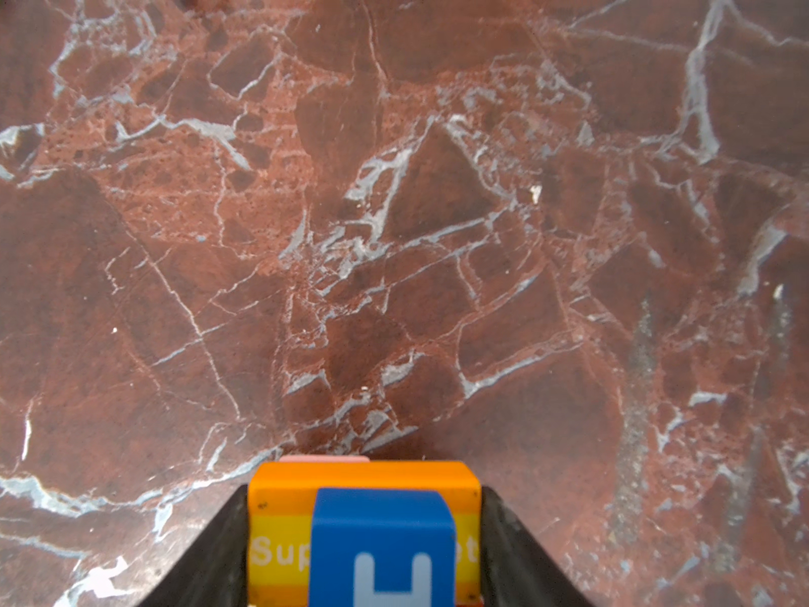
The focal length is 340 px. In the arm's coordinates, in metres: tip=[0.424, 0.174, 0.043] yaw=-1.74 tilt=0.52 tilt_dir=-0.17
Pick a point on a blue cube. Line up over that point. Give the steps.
Blue cube: pixel (384, 534)
Spot straight below the gripper: (356, 501)
Offset right in the picture ≈ 0.006 m
Offset up in the picture ≈ 0.006 m (measured in the arm's xy plane; from this camera angle, the point appears below the landing spot)
Picture right, in the arm's axes = (cos(yaw), sin(yaw)) = (cos(-1.74), sin(-1.74)) = (-0.168, -0.986)
Picture up, in the arm's axes = (-sin(yaw), cos(yaw)) = (0.986, -0.168)
Move = offset right * picture right + offset up * picture up = 0.006 * (-0.168, -0.986) + 0.006 * (0.986, -0.168) = (0.005, -0.007) m
New position = tip + move = (0.424, 0.174) + (0.005, -0.007) = (0.429, 0.167) m
Distance to move = sqrt(0.005^2 + (-0.007)^2) = 0.009 m
Already lined up (within 0.02 m)? 0.009 < 0.02, so yes
